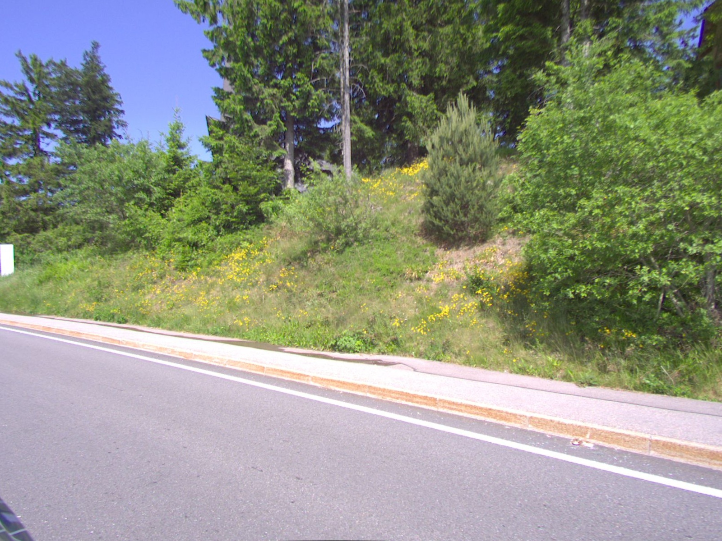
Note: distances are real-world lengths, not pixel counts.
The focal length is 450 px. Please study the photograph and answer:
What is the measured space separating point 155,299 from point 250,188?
5159 mm

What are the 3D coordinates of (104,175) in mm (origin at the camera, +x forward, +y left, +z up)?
(20309, 11889, 4319)

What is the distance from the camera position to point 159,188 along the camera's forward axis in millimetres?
21866

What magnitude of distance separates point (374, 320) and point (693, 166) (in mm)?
5868

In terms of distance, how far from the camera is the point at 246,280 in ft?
46.5

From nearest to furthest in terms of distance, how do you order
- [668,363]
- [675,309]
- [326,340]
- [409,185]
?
[668,363] → [675,309] → [326,340] → [409,185]

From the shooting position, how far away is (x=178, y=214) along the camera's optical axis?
18338mm

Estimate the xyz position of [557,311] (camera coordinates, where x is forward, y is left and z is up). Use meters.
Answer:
(8.43, -3.59, -0.73)

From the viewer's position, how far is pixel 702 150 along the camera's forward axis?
598 cm

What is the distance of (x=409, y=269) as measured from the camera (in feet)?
38.2

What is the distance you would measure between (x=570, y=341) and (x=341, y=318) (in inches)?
185

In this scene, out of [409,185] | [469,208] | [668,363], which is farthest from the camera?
[409,185]

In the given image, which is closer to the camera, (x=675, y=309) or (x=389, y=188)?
(x=675, y=309)

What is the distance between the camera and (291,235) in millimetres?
15455

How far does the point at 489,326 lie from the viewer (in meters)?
8.82

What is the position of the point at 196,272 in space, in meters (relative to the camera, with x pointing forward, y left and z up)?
(16.38, 6.10, -0.07)

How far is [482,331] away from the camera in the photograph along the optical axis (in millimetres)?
8320

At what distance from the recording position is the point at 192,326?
12.8 meters

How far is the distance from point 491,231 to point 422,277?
233 centimetres

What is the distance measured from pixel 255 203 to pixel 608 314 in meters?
13.2

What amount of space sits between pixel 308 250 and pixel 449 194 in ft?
15.5

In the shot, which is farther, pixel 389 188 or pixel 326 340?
pixel 389 188
